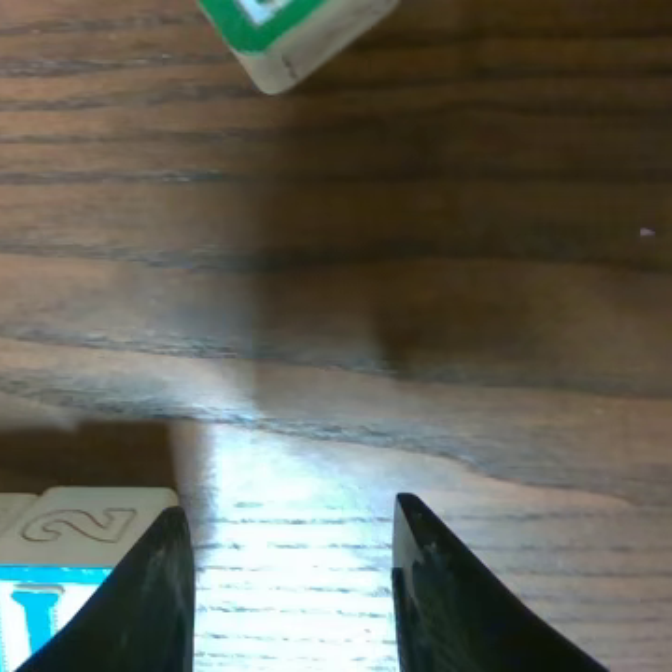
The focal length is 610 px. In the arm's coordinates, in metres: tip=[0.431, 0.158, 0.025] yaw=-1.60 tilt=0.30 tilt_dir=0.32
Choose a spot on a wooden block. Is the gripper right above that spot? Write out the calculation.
Wooden block: pixel (55, 553)
Where the gripper would land: (293, 476)
Error right in the image ~ -0.040 m
Error up in the image ~ -0.006 m
Image right, in the arm's axes = (cos(yaw), sin(yaw)) = (cos(-1.60), sin(-1.60)) = (-0.029, -1.000)
Image up, in the arm's axes = (-sin(yaw), cos(yaw)) = (1.000, -0.029)
Move = error right * image right + error up * image up = -0.040 * (-0.029, -1.000) + (-0.006) * (1.000, -0.029) = (-0.005, 0.040) m
New position = tip + move = (0.431, 0.158) + (-0.005, 0.040) = (0.426, 0.198) m
Length of the move = sqrt((-0.005)**2 + 0.040**2) = 0.040 m
Lined up (within 0.02 m)? 0.040 >= 0.02, so no
